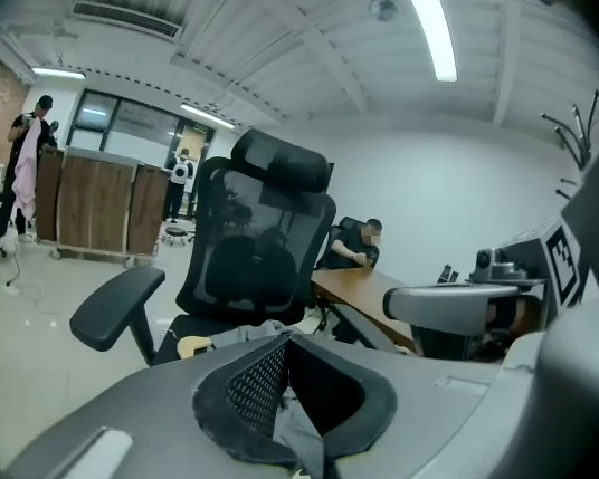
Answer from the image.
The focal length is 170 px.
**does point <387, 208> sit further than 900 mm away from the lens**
yep

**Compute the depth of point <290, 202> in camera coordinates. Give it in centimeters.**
57.7 cm

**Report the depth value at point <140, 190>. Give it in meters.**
1.060 m

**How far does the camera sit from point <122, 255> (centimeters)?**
105.7 cm

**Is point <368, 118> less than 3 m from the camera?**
yep

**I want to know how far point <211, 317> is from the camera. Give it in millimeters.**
499 mm

